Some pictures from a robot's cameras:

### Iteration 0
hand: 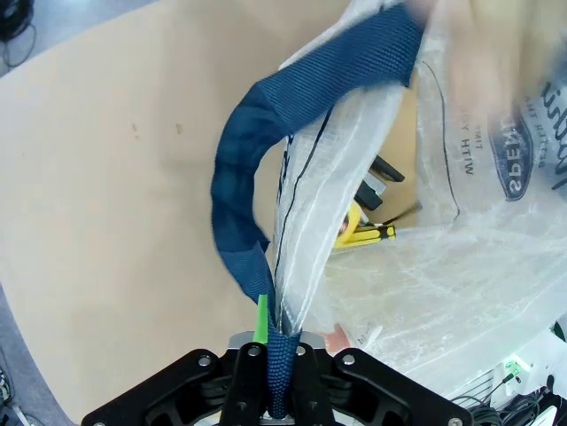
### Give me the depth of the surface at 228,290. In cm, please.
Roughly 41.0 cm.

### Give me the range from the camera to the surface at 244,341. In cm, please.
Roughly 11.7 cm.

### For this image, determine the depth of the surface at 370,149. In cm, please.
Roughly 11.2 cm.


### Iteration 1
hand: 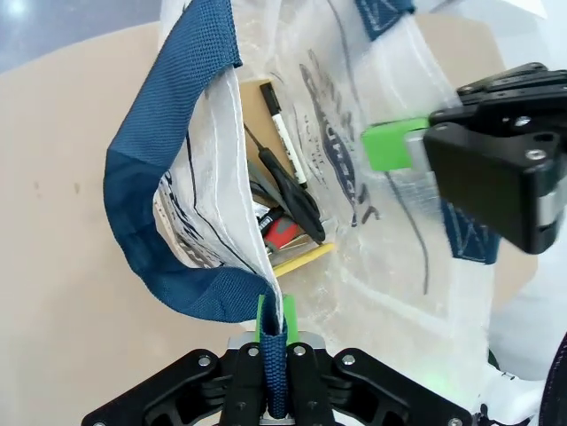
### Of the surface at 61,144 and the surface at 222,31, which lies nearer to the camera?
The surface at 222,31.

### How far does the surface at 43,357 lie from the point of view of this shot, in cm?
Roughly 31.6 cm.

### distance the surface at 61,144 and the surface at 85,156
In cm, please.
Roughly 3.8 cm.

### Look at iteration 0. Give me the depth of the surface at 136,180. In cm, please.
Roughly 37.5 cm.


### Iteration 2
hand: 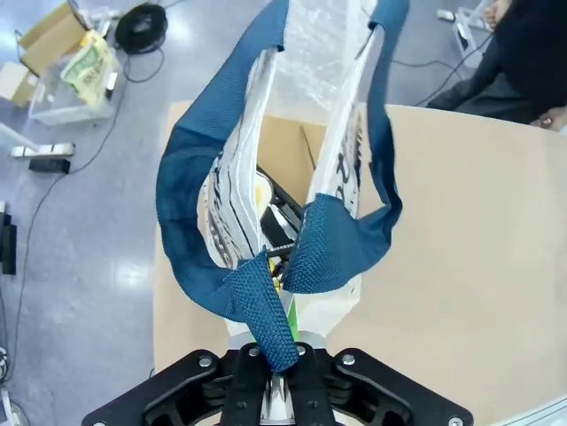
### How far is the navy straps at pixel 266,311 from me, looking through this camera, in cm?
Roughly 10.3 cm.


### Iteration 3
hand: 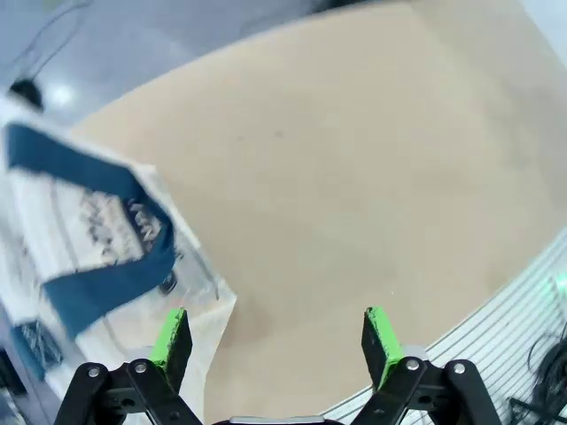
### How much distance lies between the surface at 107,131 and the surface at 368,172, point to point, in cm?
Roughly 44.2 cm.

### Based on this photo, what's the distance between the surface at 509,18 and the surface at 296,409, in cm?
Roughly 103.0 cm.

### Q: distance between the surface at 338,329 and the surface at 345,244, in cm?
Roughly 12.9 cm.

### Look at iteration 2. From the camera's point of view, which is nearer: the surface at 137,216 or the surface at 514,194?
The surface at 514,194.

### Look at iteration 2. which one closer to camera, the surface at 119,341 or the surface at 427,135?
The surface at 427,135.

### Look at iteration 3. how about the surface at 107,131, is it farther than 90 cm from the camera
No.

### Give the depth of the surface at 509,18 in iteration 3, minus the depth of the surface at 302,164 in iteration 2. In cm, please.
8.8 cm.

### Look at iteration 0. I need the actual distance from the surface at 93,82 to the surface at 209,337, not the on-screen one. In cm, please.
Roughly 39.0 cm.

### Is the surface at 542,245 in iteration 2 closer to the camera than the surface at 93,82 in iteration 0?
No.

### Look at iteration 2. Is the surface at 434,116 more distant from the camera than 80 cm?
No.

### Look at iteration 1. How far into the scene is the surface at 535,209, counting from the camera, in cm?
Roughly 7.1 cm.

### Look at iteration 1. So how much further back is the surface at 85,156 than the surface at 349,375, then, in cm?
Roughly 23.8 cm.

